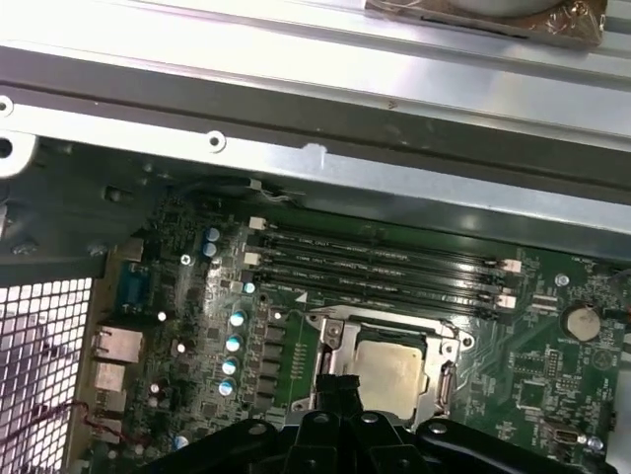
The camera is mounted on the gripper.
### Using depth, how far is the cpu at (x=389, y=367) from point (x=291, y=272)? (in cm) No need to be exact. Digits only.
8

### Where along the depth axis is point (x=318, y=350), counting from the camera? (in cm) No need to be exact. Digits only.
23

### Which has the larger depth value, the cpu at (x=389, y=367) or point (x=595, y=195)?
cpu at (x=389, y=367)

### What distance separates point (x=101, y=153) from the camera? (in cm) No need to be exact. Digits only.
14

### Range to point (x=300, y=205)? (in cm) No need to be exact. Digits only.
23

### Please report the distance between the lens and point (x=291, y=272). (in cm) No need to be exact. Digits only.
24

